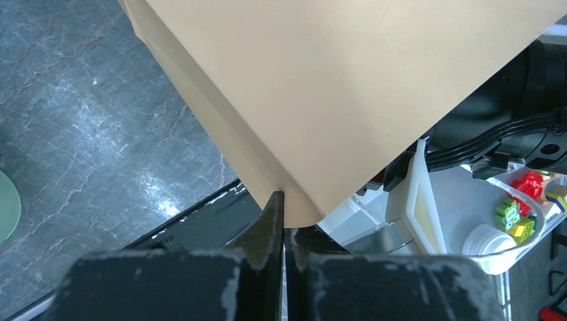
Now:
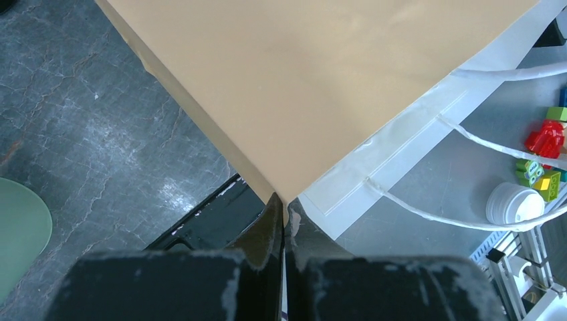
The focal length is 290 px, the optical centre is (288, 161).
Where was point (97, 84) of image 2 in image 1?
[98, 69]
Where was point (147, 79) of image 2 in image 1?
[154, 73]
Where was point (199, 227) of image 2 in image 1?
[182, 233]
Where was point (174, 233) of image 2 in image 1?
[154, 237]
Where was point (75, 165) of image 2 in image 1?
[58, 152]
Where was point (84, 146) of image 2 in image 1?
[72, 133]
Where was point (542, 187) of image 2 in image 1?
[516, 233]
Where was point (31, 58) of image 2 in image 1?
[28, 30]
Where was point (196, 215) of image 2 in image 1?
[181, 221]
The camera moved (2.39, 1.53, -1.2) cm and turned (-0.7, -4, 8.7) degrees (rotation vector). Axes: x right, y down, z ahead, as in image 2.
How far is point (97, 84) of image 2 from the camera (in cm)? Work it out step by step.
Same point in image 1: (98, 69)
Lens distortion: small
With the camera's turn undone = (98, 69) rotated by (0.7, 4, -8.7) degrees = (114, 96)
Disparity in x = 114 - 97 = 17 px
Pixels from centre = 114 - 288 = -174 px
Depth = (focal length * move right - pixels from centre * move ahead) / disparity = (290 * 2.39 - (-174) * (-1.2)) / 17 = (693.1 - 208.8) / 17 = 484.3 / 17 = 28.5 cm
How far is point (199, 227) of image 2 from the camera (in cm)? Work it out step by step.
Same point in image 1: (182, 233)
Lens distortion: small
With the camera's turn undone = (182, 233) rotated by (0.7, 4, -8.7) degrees = (216, 241)
Disparity in x = 216 - 199 = 17 px
Pixels from centre = 216 - 288 = -72 px
Depth = (focal length * move right - pixels from centre * move ahead) / disparity = (290 * 2.39 - (-72) * (-1.2)) / 17 = (693.1 - 86.4) / 17 = 606.7 / 17 = 35.7 cm
